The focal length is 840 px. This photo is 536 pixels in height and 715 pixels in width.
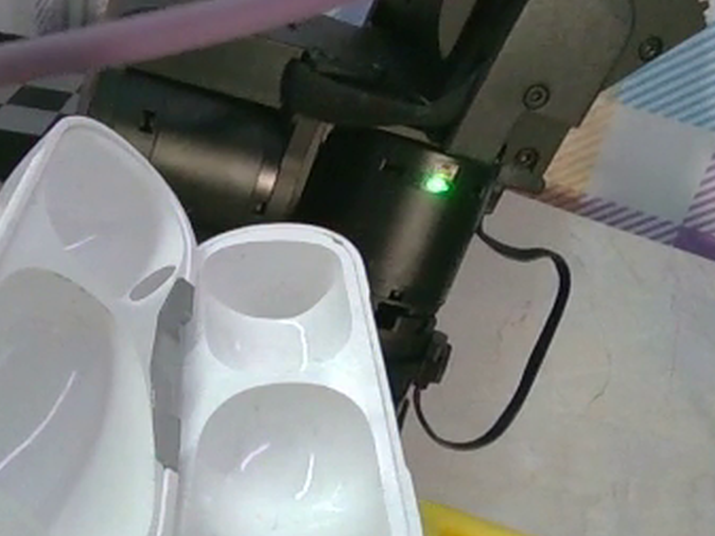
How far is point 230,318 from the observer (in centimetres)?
8.8

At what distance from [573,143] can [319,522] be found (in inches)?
28.68

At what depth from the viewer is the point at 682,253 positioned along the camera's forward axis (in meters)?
0.677

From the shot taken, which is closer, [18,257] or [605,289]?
[18,257]

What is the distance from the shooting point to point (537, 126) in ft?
0.690

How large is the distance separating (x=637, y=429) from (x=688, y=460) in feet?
0.098

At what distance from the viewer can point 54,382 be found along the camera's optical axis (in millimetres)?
65

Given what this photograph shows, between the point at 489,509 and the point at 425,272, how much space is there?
0.201 meters

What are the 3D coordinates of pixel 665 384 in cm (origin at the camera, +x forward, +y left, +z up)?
(52.1, -18.5, -7.0)

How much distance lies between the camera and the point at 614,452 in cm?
45.9

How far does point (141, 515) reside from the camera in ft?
0.200

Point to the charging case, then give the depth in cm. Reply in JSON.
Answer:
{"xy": [259, 530], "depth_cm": 6.7}

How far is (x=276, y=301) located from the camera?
9.8 cm

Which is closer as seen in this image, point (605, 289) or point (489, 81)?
point (489, 81)

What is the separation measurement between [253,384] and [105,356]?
0.014 meters

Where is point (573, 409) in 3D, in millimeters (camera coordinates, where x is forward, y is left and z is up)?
(482, -121, -80)

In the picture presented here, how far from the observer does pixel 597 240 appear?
26.38 inches

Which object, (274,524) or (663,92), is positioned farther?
(663,92)
